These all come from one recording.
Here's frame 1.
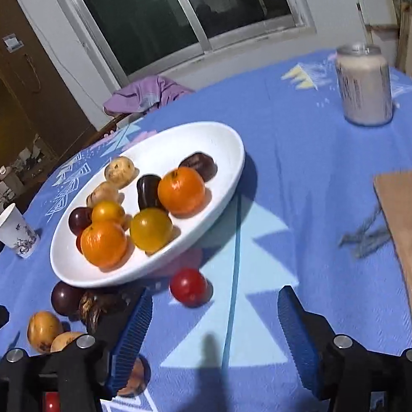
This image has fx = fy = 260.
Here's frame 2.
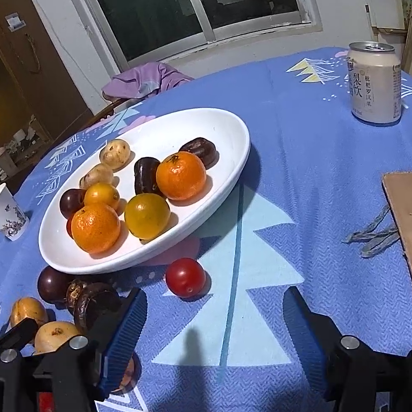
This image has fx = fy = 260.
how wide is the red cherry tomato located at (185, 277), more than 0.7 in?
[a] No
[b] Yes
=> [b] Yes
